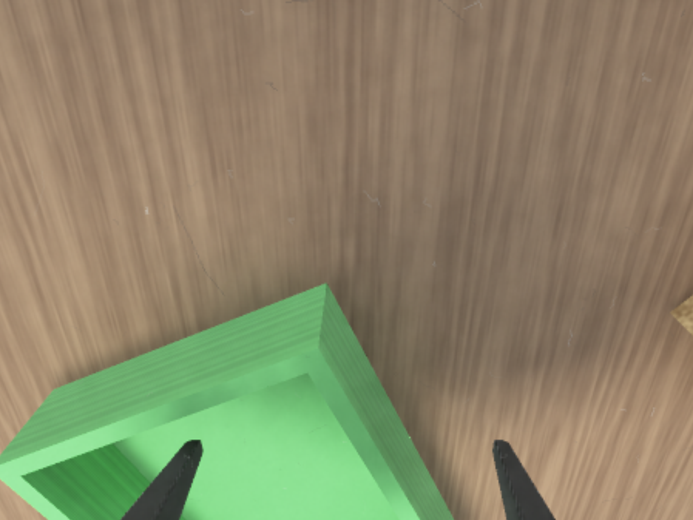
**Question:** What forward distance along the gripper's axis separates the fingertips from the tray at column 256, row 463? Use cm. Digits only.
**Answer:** 1.8

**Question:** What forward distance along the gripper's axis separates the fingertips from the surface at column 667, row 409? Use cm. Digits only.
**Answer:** 2.6

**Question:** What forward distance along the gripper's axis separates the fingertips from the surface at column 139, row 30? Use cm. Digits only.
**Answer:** 1.7

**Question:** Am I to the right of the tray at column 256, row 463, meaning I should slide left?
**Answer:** Yes

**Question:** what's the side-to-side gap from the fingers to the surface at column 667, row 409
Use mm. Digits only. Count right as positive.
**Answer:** +98

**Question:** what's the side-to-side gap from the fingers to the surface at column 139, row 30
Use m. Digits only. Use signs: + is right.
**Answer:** -0.040

